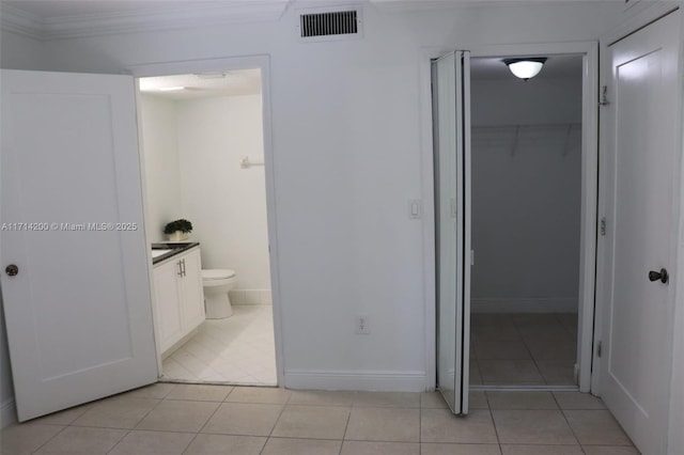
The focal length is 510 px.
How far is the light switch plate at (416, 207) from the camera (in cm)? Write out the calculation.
Endpoints: (415, 199), (415, 219)
Actual span ≈ 11.7 cm
Apparent span = 219 - 199 = 20 px
Distance = focal length × actual span / apparent span = 510 × 11.7 / 20 = 298.4 cm
